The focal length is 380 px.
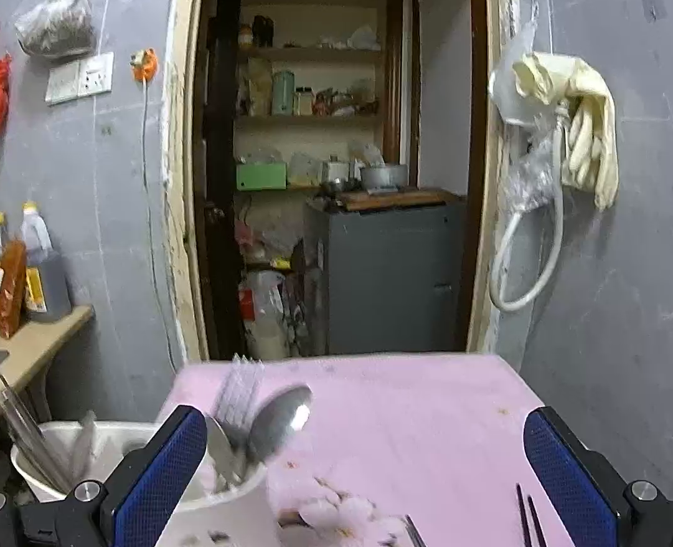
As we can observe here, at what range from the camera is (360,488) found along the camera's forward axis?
316mm

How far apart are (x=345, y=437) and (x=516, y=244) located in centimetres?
65.3

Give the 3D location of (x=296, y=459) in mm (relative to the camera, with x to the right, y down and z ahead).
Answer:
(-43, 185, 352)

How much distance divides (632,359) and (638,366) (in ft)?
0.07

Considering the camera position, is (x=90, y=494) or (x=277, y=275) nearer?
(x=90, y=494)

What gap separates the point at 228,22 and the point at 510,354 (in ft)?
5.38

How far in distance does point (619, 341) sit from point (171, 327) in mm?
926

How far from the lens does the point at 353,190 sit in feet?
4.77

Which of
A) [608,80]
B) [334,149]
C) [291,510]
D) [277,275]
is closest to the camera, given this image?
[291,510]

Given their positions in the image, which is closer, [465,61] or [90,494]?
[90,494]

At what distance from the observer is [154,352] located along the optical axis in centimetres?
79.4

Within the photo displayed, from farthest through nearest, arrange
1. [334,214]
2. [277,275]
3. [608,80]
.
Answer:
1. [277,275]
2. [334,214]
3. [608,80]

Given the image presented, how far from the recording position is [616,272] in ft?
1.93

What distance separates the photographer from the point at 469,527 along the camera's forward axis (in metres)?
0.26

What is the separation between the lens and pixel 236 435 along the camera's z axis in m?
0.20

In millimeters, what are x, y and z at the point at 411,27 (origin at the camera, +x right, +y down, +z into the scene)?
(357, -1279, 1656)

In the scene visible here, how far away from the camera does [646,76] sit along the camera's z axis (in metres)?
0.44

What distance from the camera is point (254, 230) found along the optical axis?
1.94m

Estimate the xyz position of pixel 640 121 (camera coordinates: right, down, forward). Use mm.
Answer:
(533, -288, 487)

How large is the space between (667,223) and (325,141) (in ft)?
5.84

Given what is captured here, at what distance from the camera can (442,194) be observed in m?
1.22

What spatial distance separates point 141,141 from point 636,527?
2.742 feet

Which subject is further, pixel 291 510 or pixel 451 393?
pixel 451 393
